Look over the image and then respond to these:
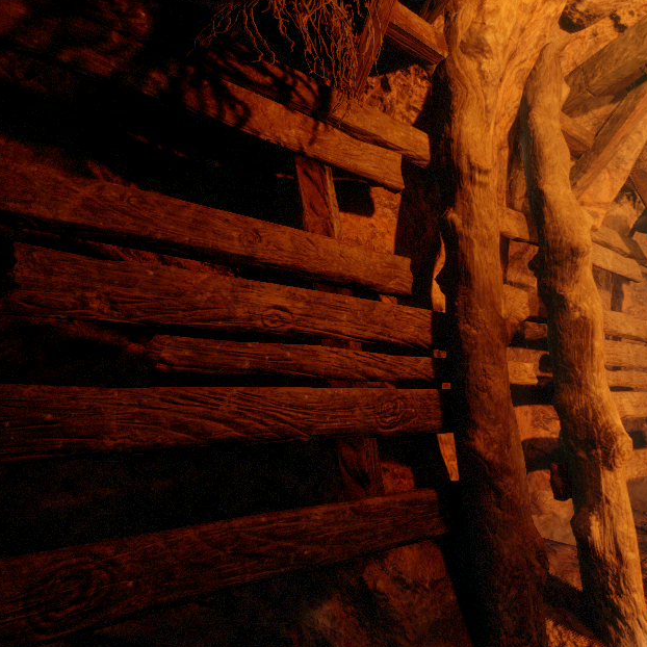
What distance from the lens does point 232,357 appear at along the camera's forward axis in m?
1.45

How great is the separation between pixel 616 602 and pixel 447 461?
1.28 metres

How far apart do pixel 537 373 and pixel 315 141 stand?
3.23m

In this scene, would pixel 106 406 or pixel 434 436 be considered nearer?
pixel 106 406

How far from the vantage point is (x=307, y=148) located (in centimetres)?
184

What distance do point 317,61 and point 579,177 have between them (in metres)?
2.72

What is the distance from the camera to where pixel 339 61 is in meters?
1.97

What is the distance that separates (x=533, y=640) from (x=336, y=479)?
3.88 feet

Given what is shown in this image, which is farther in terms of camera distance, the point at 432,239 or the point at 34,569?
the point at 432,239

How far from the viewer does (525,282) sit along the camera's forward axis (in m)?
3.41

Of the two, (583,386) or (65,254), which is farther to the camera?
(583,386)

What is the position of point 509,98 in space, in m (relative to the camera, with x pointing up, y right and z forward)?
(1.98, 1.64, 2.93)

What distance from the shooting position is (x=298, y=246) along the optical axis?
169 centimetres

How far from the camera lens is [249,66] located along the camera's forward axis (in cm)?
176

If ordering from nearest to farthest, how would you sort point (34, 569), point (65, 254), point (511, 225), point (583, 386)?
1. point (34, 569)
2. point (65, 254)
3. point (583, 386)
4. point (511, 225)

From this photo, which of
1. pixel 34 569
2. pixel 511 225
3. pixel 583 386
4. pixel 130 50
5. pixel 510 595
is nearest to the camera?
pixel 34 569

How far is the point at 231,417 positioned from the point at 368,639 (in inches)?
47.9

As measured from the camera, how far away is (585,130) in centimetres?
317

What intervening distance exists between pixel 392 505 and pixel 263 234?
149cm

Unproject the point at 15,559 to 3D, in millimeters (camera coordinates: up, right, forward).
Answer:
(-732, -956, 1036)

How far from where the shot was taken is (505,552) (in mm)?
1644

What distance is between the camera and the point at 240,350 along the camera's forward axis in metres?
1.48

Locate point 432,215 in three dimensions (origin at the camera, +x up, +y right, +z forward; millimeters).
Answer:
(822, 834, 2547)
